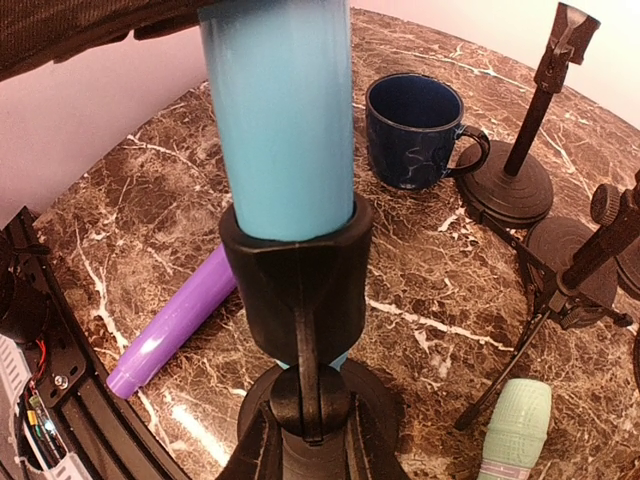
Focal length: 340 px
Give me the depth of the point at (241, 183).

Its depth is about 7.3 cm.

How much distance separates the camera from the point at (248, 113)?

It's roughly 6.2 cm from the lens.

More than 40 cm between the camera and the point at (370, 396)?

no

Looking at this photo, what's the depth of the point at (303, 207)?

The point at (303, 207) sits about 7.2 cm away.

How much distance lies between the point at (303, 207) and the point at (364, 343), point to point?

20.7 cm

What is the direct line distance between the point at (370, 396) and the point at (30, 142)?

Estimated: 51.6 cm.

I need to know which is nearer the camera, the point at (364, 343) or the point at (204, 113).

The point at (364, 343) is closest.

